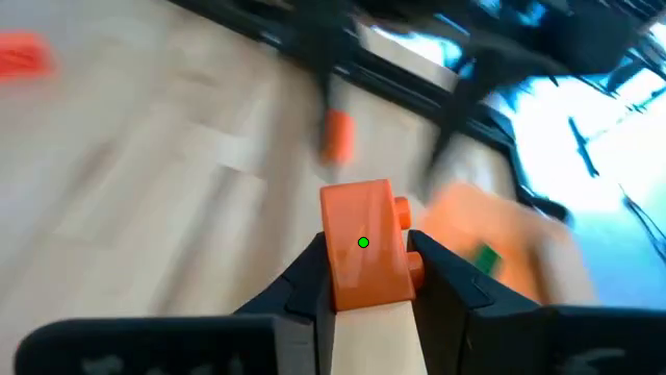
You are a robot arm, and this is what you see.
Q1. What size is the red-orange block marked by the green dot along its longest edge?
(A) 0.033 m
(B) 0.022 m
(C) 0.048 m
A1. A

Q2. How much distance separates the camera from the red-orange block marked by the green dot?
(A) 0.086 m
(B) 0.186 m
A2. A

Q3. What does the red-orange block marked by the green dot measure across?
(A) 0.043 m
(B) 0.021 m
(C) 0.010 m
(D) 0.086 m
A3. B

